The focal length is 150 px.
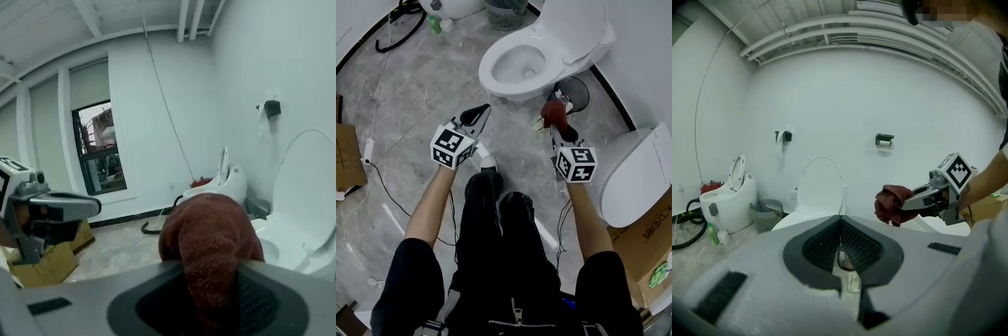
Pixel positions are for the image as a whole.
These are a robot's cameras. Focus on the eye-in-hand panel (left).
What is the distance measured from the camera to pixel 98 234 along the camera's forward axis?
1916 millimetres

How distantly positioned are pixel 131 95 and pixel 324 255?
2.483 meters

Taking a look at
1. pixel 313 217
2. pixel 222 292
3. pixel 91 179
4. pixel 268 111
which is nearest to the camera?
pixel 222 292

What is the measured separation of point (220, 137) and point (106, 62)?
7.153ft

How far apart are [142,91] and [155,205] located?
162.9 centimetres

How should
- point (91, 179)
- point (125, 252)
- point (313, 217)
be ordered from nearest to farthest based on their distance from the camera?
1. point (313, 217)
2. point (125, 252)
3. point (91, 179)

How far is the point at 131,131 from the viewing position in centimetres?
211.8

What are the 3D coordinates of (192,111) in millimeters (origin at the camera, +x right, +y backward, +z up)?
(321, -2036, 813)

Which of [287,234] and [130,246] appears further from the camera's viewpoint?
[130,246]

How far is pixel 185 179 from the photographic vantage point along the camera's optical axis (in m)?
2.114

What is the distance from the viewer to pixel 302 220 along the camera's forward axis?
40.0cm

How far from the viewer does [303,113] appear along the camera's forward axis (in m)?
0.656

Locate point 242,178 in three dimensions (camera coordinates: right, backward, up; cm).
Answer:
(68.0, -125.4, -9.4)

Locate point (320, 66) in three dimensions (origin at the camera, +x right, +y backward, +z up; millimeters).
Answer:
(751, -443, 589)

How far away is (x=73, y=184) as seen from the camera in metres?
2.178

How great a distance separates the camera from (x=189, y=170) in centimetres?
210.0

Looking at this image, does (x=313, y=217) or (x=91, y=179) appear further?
(x=91, y=179)

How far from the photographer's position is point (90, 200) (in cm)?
23.1

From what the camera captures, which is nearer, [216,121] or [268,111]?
[268,111]

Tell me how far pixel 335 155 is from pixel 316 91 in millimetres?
539

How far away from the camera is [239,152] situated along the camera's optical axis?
66.69 inches

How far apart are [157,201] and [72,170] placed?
4.491 ft

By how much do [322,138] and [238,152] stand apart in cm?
142.7
